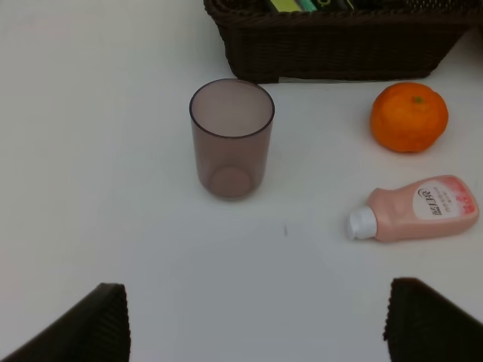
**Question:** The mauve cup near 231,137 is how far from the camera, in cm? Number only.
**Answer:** 35.5

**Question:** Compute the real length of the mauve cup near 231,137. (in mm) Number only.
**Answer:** 112

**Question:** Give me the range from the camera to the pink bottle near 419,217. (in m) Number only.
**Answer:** 0.399

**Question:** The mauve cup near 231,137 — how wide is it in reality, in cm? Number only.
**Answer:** 6.4

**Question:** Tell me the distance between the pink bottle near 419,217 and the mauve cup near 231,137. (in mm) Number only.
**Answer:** 180

